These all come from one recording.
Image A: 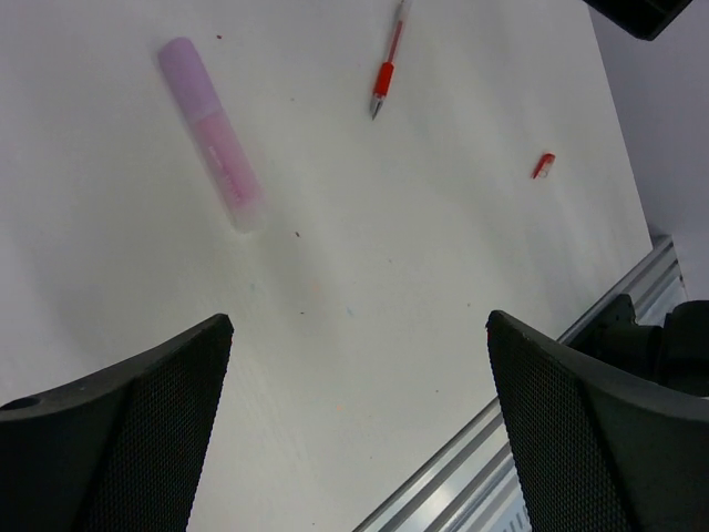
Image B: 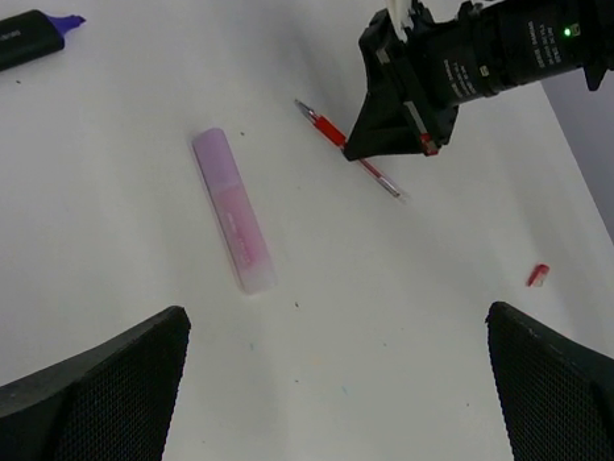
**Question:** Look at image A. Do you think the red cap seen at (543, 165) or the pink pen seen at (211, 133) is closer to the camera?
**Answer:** Of the red cap seen at (543, 165) and the pink pen seen at (211, 133), the lower depth value goes to the pink pen.

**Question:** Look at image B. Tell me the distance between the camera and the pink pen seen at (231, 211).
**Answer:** From the lens, the pink pen seen at (231, 211) is about 35.0 cm away.

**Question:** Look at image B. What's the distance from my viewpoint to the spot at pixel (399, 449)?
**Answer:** The spot at pixel (399, 449) appears at a camera distance of 36.8 cm.

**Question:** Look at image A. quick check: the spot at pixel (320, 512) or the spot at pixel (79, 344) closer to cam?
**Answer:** The spot at pixel (320, 512) and the spot at pixel (79, 344) differ in depth, and the closer of them is the spot at pixel (79, 344).

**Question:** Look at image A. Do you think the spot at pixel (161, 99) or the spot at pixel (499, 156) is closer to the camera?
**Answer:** Between the spot at pixel (161, 99) and the spot at pixel (499, 156), the lens is nearest to the spot at pixel (161, 99).

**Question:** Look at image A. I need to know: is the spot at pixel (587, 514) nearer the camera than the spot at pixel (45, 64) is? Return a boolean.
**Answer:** true

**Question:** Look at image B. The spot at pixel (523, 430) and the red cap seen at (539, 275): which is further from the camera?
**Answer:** Between the spot at pixel (523, 430) and the red cap seen at (539, 275), the more distant from the lens is the red cap seen at (539, 275).

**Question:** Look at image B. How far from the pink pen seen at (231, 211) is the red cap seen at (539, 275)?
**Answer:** A straight line from the red cap seen at (539, 275) to the pink pen seen at (231, 211) would be 37.7 cm long.

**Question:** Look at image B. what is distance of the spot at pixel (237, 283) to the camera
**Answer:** The spot at pixel (237, 283) sits 34.8 cm from the camera.

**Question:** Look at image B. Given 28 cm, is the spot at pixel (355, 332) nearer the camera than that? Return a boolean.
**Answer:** false

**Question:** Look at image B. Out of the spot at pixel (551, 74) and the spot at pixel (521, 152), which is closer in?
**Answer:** Depth-wise, of the spot at pixel (551, 74) and the spot at pixel (521, 152), the nearer is the spot at pixel (551, 74).

